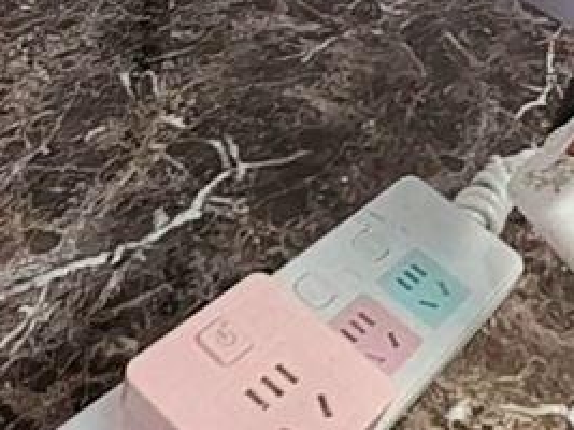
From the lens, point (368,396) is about 20.9 centimeters away.
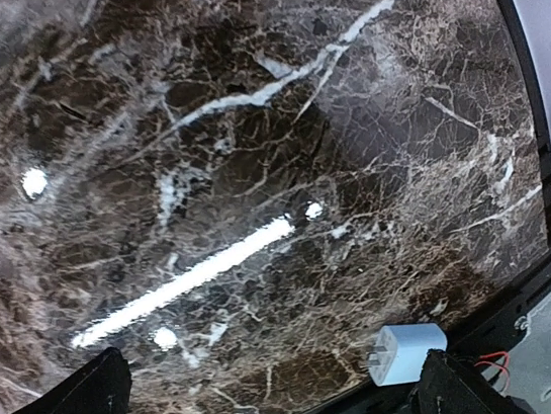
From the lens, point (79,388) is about 6.7 centimeters away.
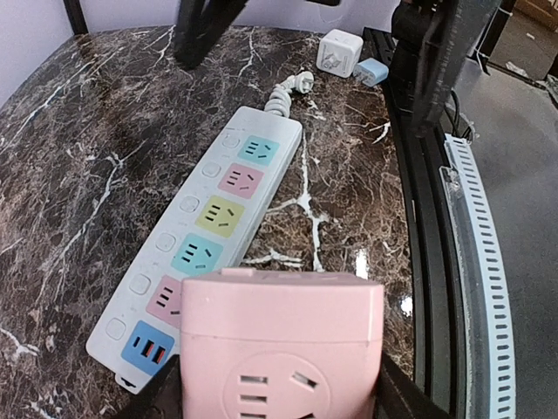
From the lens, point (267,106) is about 34.6 centimeters away.
